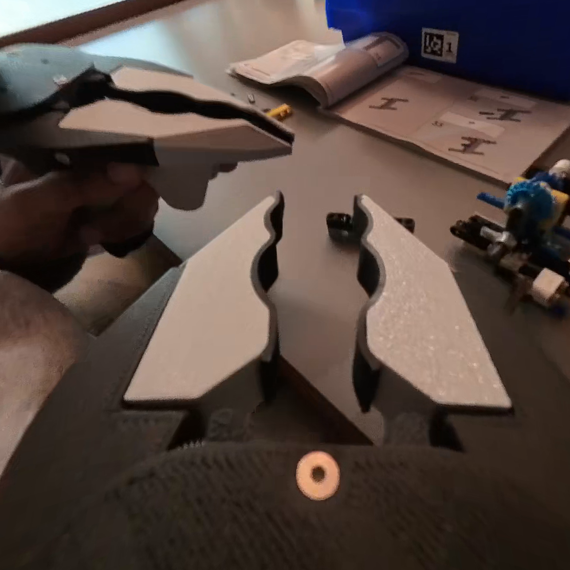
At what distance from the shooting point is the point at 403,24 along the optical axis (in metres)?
0.325

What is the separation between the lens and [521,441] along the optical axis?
0.059m

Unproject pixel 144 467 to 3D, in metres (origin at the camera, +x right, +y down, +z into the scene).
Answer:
(-0.019, 0.025, 0.058)

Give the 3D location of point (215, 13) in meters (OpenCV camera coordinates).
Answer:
(-0.126, -0.503, 0.597)

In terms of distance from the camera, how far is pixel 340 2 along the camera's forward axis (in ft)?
1.172

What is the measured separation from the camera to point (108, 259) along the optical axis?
0.907 feet

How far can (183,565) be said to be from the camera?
0.049m

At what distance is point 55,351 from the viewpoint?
0.193 metres

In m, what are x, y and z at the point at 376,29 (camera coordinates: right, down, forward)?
(0.105, -0.291, 0.353)

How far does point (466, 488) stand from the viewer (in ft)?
0.169

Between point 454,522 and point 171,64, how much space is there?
57.6 cm

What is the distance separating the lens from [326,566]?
48 mm

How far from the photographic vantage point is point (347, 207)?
248 mm
